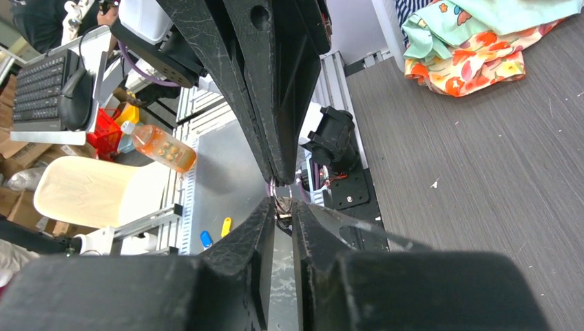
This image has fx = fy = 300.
Q1. Is the bottle small enough across to fit a 0.1 metres opening?
A1. Yes.

